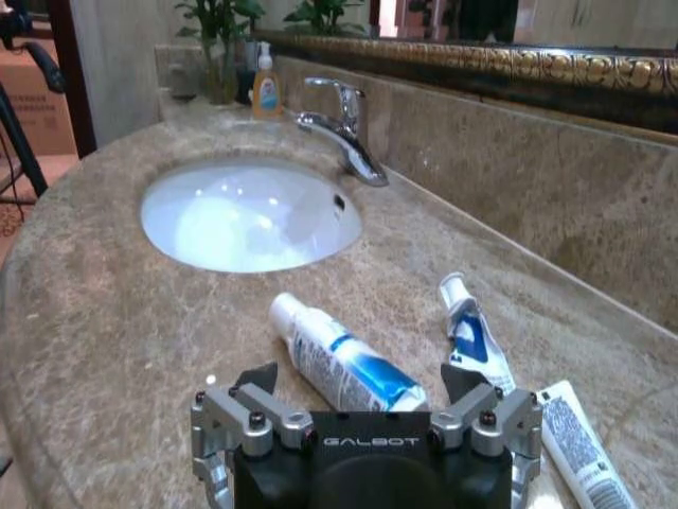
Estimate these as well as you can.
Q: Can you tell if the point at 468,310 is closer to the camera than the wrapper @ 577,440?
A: No
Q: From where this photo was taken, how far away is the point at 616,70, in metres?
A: 0.333 m
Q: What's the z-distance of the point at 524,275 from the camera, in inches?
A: 15.6 in
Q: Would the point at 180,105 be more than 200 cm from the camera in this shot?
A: No
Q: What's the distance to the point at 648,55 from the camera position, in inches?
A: 12.3 in
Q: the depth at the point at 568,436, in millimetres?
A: 214 mm
